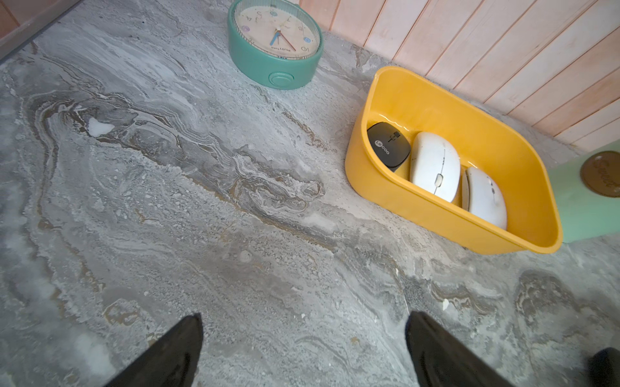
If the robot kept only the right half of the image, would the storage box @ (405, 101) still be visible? Yes.
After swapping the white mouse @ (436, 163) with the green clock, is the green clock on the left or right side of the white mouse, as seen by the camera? Right.
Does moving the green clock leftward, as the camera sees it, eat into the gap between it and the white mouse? No.
